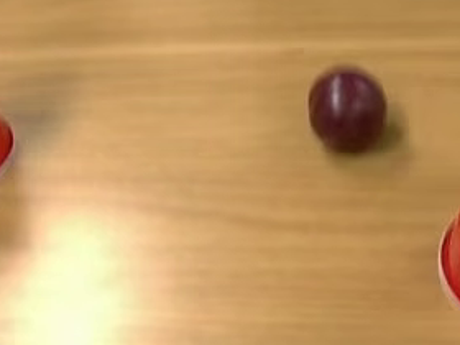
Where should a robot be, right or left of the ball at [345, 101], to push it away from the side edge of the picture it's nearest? Right.
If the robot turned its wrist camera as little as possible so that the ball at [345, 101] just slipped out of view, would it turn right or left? Left.
